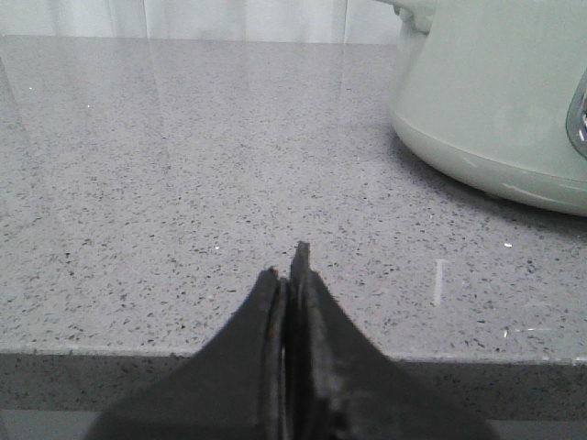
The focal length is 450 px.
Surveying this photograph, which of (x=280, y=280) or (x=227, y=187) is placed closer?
(x=280, y=280)

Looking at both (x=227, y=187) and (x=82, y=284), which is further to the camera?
(x=227, y=187)

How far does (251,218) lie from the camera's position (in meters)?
0.268

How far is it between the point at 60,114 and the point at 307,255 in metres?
0.381

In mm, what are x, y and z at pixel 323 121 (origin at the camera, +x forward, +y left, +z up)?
(419, -27, 73)

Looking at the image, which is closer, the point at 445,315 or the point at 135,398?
the point at 135,398

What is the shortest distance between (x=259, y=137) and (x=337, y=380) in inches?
12.88

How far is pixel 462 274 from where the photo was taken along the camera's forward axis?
0.226 meters

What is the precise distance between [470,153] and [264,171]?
0.138 meters

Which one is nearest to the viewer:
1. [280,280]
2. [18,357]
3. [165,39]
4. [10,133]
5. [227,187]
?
[280,280]

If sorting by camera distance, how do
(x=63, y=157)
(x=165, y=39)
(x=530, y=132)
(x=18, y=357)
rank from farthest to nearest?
(x=165, y=39)
(x=63, y=157)
(x=530, y=132)
(x=18, y=357)

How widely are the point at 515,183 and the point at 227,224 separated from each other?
0.544 ft

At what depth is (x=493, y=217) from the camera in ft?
0.896

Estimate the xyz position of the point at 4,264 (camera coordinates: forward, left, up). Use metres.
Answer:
(0.228, 0.146, -0.033)

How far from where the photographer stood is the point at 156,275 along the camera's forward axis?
0.222m

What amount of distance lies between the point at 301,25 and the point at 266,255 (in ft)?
1.914

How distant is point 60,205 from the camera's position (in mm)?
278

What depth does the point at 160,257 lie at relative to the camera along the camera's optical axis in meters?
0.234

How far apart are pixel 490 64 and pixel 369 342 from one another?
0.210m

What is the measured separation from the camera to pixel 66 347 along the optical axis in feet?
0.598

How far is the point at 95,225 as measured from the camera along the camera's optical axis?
0.849ft

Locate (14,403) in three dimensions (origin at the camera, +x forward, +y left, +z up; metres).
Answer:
(0.190, 0.118, -0.086)

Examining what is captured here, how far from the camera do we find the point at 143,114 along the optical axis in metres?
0.425
